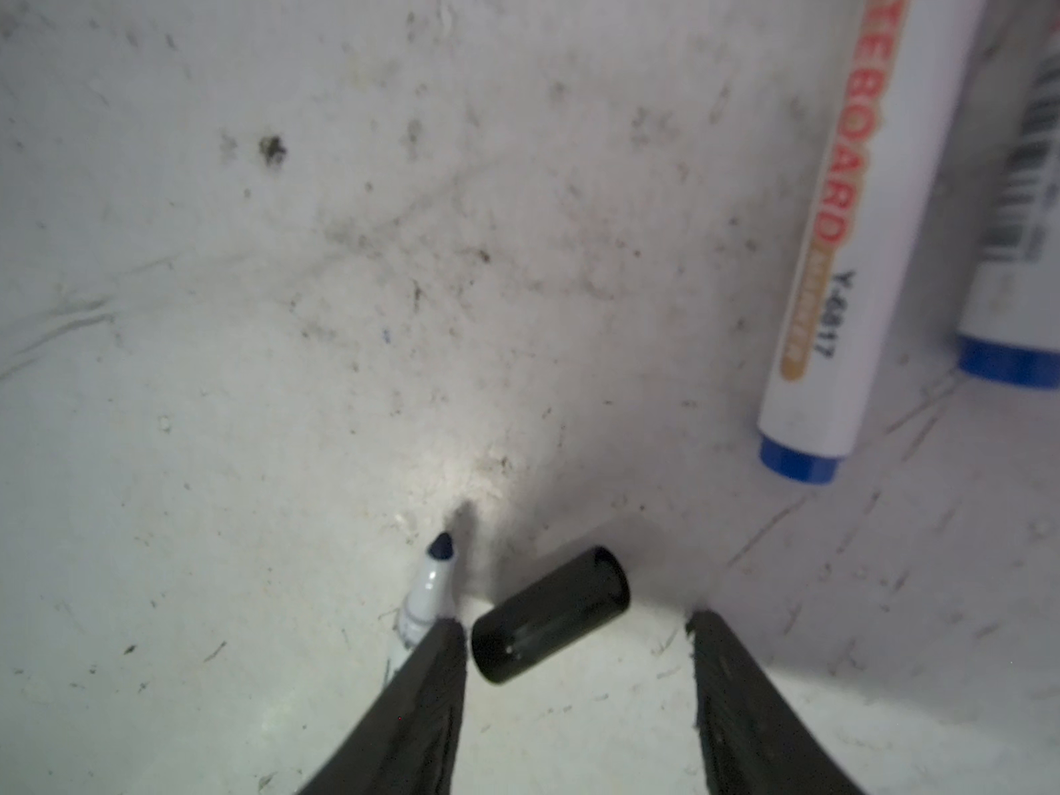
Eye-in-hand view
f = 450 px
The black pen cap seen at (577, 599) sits 8.9 cm from the camera.
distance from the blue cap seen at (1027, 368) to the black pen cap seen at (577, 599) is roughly 7.9 cm
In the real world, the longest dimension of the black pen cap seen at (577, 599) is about 3.5 cm.
